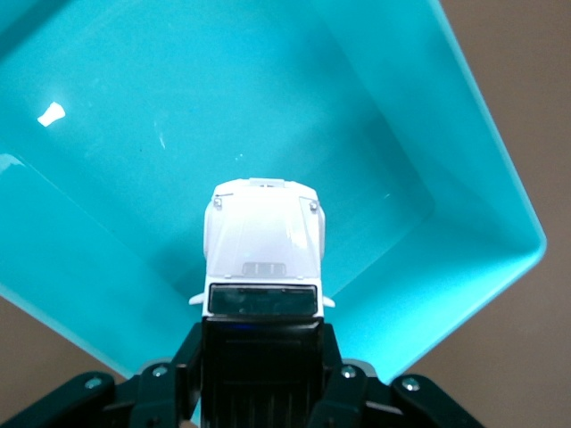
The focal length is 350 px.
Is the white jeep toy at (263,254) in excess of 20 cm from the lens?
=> no
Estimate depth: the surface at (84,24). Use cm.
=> 21.3 cm
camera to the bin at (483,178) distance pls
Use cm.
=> 23.0 cm
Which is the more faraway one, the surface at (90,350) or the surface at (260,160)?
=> the surface at (260,160)
